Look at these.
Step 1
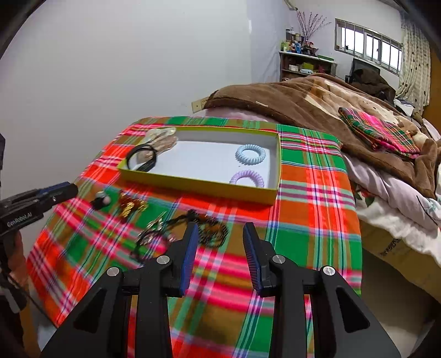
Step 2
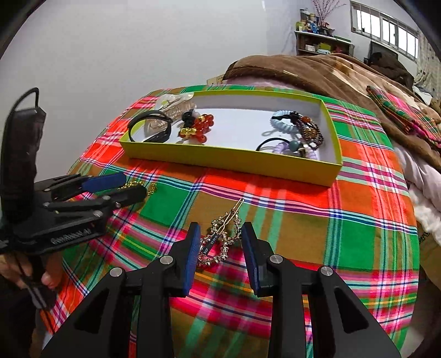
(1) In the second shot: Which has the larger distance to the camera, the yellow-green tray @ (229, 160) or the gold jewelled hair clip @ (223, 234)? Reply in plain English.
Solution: The farther one is the yellow-green tray.
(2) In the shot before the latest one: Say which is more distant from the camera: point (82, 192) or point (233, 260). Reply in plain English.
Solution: Point (82, 192) sits farther back.
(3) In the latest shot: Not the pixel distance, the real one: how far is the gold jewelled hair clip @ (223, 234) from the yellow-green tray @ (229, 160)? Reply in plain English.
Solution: Approximately 0.07m.
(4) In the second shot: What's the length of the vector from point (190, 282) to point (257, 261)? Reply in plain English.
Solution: Around 0.04m, point to point.
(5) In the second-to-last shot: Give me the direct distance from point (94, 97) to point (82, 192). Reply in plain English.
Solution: It comes to 0.71m.
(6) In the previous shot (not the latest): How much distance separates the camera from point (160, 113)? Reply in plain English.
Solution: Roughly 1.02m.
